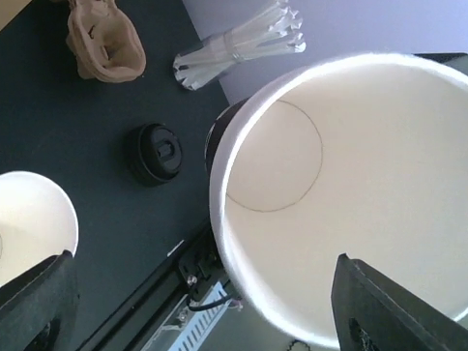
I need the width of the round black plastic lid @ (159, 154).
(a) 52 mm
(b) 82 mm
(b) 82 mm
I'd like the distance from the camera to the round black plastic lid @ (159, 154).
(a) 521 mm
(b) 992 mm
(a) 521 mm
